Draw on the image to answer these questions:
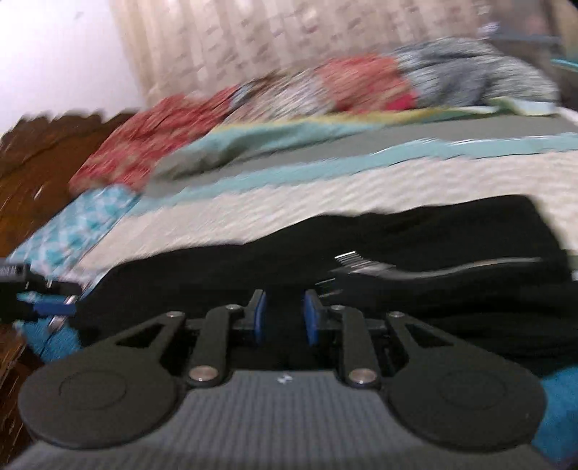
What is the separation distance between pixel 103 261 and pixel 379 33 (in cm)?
139.2

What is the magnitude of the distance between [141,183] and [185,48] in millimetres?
859

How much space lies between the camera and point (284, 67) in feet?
3.706

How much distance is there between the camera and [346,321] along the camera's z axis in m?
0.084

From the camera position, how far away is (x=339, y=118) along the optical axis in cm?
58.9

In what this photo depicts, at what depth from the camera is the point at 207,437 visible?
38mm

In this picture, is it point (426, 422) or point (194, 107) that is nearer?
point (426, 422)

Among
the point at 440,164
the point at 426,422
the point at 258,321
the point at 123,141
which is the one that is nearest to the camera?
the point at 426,422

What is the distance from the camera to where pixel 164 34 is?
3.527 ft

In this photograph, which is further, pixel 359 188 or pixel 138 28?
pixel 138 28

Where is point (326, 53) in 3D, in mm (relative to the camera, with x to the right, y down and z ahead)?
(183, -864, 1047)

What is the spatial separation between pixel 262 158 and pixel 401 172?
38.4 cm

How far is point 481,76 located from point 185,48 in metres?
1.387

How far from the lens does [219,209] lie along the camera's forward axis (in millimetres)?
566

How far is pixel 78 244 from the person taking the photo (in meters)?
0.687

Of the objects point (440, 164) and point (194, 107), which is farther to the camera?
point (194, 107)

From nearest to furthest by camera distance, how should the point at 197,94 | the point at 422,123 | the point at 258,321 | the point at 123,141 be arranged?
the point at 258,321 → the point at 422,123 → the point at 123,141 → the point at 197,94

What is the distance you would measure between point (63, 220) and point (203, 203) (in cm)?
61.5

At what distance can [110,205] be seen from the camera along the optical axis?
0.828 m

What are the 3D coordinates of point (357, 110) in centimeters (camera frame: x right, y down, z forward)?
(17.1, -31.0, 59.4)

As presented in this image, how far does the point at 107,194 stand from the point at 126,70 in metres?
0.900

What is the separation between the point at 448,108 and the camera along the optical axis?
49.4cm

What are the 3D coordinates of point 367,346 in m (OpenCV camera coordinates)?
(0.022, 0.030, 0.068)
